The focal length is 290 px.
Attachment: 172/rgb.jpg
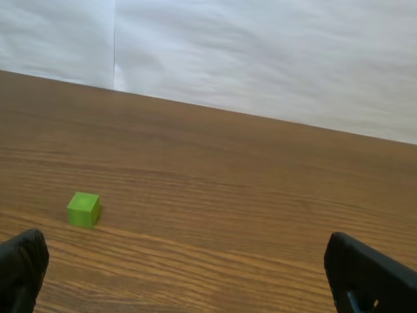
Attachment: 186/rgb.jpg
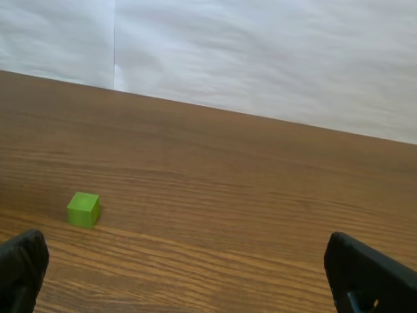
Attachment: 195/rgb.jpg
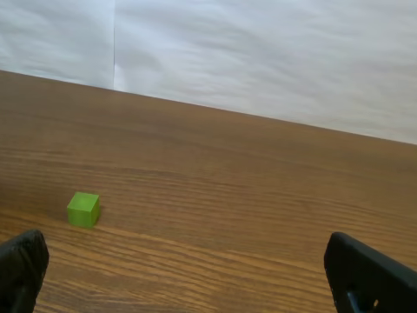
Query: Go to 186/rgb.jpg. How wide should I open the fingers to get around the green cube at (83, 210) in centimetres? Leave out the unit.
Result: 3.5
